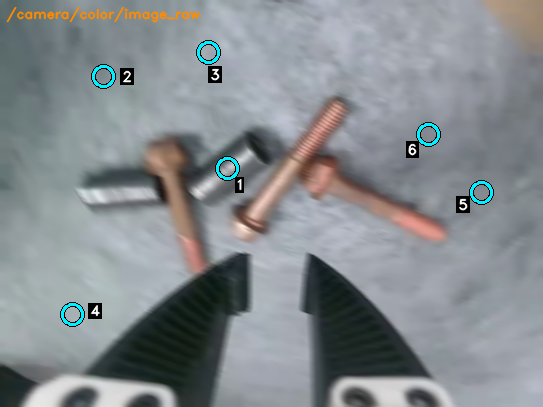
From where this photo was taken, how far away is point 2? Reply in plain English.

Close to 16.0 cm.

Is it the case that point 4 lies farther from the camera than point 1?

yes

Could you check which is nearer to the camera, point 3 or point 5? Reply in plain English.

Point 3 is closer.

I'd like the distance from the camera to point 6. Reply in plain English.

16.7 cm or so.

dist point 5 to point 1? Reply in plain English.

My estimate is 11.8 cm.

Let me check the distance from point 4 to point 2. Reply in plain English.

Around 14.3 cm, point to point.

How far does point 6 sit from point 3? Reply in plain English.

Roughly 9.9 cm in a straight line.

